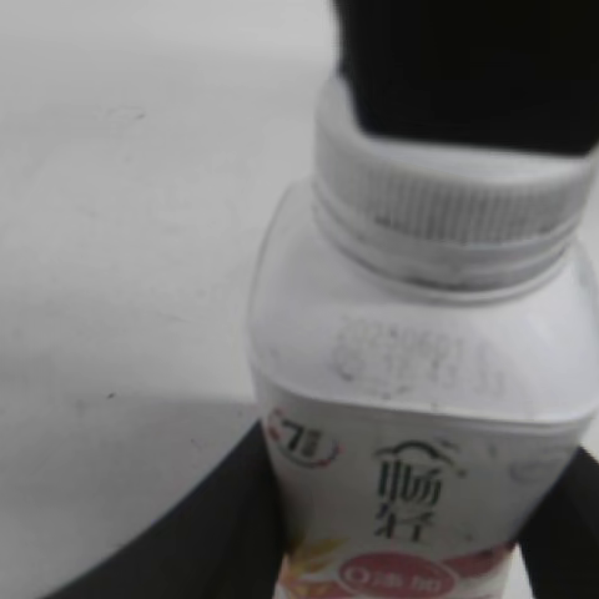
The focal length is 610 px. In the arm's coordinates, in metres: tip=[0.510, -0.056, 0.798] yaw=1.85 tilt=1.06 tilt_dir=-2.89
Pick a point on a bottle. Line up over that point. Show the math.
Bottle: pixel (428, 376)
Going straight down, the gripper lands at: (404, 460)
Error right in the image ≈ 0.000 m
Error up in the image ≈ -0.008 m (measured parallel to the ground, though from here the point appears above the landing spot)
Image right, in the arm's axes = (cos(yaw), sin(yaw)) = (cos(1.85), sin(1.85)) = (-0.276, 0.961)
Image up, in the arm's axes = (-sin(yaw), cos(yaw)) = (-0.961, -0.276)
Move = error right × image right + error up × image up = 0.000 × (-0.276, 0.961) + (-0.008) × (-0.961, -0.276) = (0.008, 0.002) m
New position = tip + move = (0.510, -0.056) + (0.008, 0.002) = (0.518, -0.054) m
Distance to move = √(0.008² + 0.002²) = 0.008 m
Already lined up (within 0.02 m)? 0.008 < 0.02, so yes
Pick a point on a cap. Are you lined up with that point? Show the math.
Cap: pixel (453, 187)
Going straight down, the gripper lands at: (404, 460)
Error right in the image ≈ 0.001 m
Error up in the image ≈ 0.003 m
Image right, in the arm's axes = (cos(yaw), sin(yaw)) = (cos(1.85), sin(1.85)) = (-0.276, 0.961)
Image up, in the arm's axes = (-sin(yaw), cos(yaw)) = (-0.961, -0.276)
Move = error right × image right + error up × image up = 0.001 × (-0.276, 0.961) + 0.003 × (-0.961, -0.276) = (-0.003, 0.000) m
New position = tip + move = (0.510, -0.056) + (-0.003, 0.000) = (0.507, -0.056) m
Distance to move = √((-0.003)² + 0.000²) = 0.003 m
Lined up (within 0.02 m)? 0.003 < 0.02, so yes
